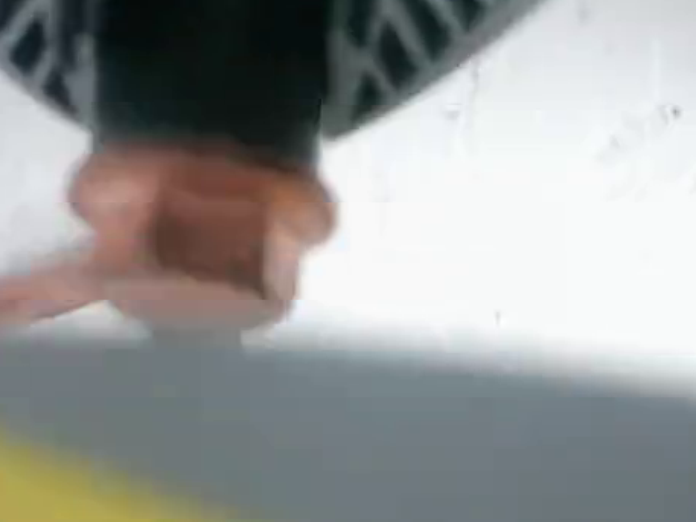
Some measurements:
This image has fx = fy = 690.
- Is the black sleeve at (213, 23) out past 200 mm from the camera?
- no
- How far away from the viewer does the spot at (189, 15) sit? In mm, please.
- ~97 mm
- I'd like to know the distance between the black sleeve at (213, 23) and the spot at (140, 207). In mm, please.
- ~28 mm
